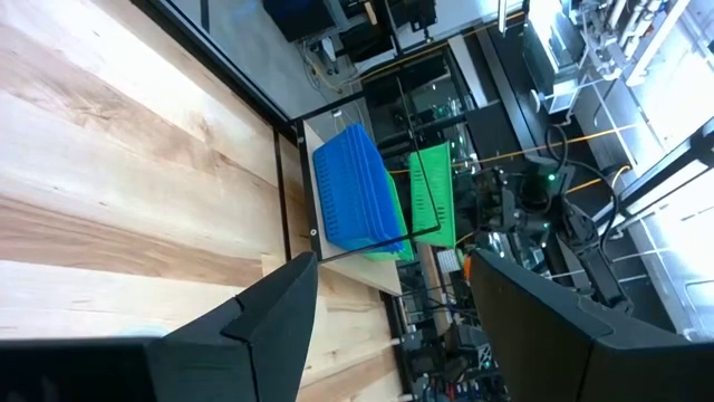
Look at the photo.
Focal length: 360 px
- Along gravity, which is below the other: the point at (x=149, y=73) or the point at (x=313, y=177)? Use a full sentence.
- Of the point at (x=149, y=73) and the point at (x=313, y=177), the point at (x=149, y=73) is lower.
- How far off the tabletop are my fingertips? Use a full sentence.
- The fingertips are 17 centimetres off the tabletop.
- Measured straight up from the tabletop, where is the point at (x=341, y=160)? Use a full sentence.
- The point at (x=341, y=160) is 9 centimetres above the tabletop.
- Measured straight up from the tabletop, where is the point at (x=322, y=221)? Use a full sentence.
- The point at (x=322, y=221) is 5 centimetres above the tabletop.
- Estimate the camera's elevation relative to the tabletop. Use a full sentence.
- The camera is 20 centimetres above the tabletop.
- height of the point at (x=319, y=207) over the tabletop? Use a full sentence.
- The point at (x=319, y=207) is 5 centimetres above the tabletop.
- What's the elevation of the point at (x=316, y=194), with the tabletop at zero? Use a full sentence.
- Relative to the tabletop, the height of the point at (x=316, y=194) is 5 centimetres.
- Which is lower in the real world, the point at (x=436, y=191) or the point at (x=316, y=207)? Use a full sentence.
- The one that's lower is the point at (x=316, y=207).
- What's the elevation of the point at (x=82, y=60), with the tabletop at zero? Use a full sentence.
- Measured up from the tabletop, the point at (x=82, y=60) is at 0 centimetres.
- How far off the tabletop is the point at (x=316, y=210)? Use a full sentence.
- Measured up from the tabletop, the point at (x=316, y=210) is at 5 centimetres.
